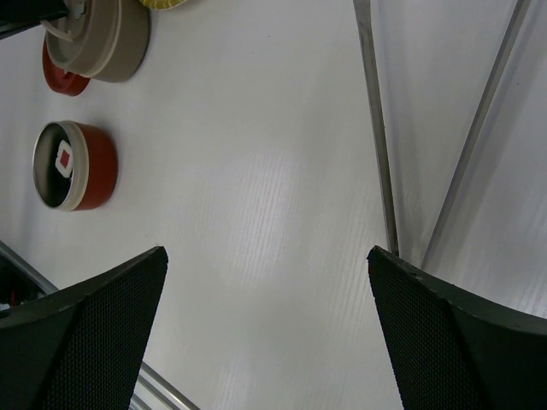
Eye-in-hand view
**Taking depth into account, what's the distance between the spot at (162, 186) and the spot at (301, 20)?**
22.6 cm

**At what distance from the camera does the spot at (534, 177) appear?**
19.6 cm

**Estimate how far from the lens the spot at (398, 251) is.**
24.1 cm

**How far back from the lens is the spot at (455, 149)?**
21.9 cm

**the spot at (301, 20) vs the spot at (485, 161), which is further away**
the spot at (301, 20)

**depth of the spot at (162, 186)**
38.3 cm

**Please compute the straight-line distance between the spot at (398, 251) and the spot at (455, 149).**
7.9 cm

